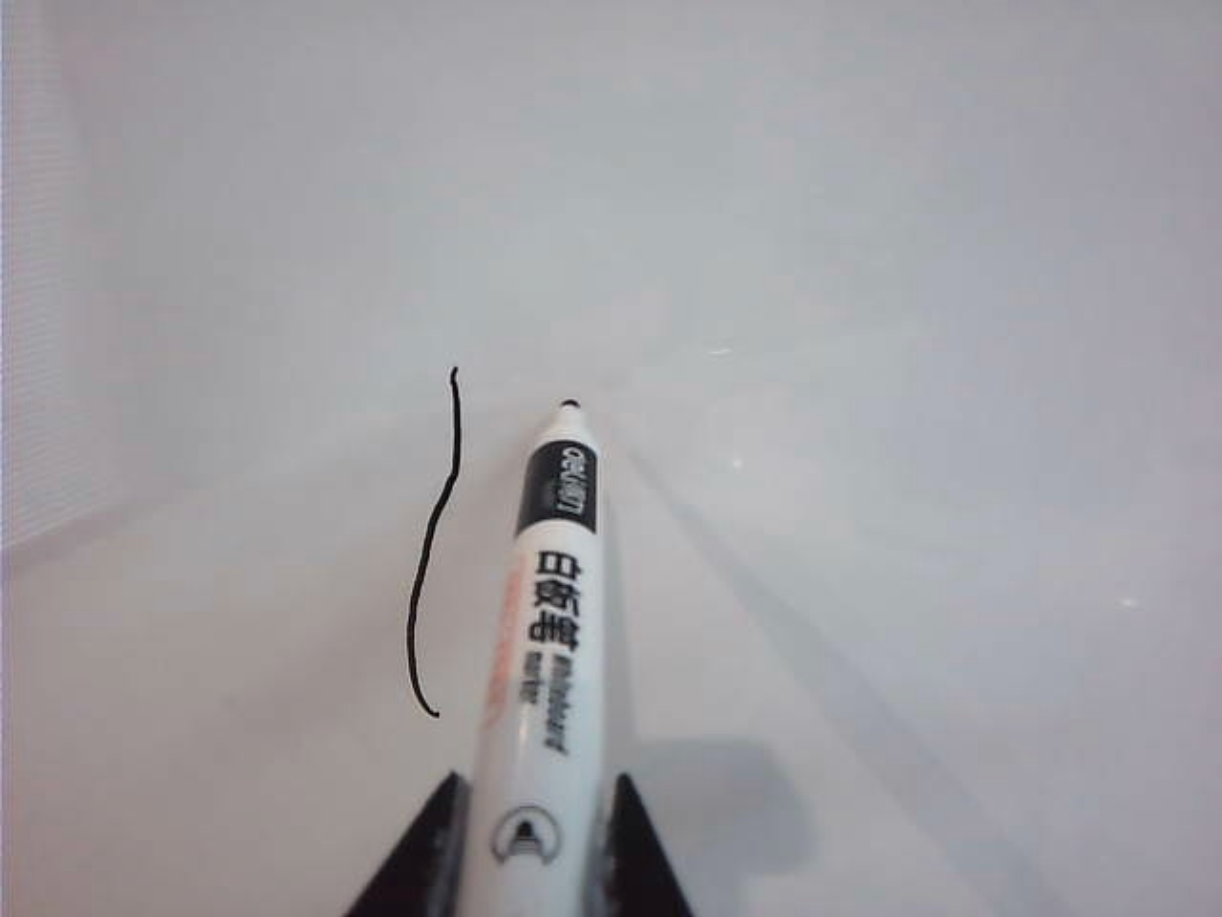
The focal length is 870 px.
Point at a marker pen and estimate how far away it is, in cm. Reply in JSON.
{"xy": [545, 652], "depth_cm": 11.2}
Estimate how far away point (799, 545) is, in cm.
18.8
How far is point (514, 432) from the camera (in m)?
0.212
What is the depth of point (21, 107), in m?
0.247
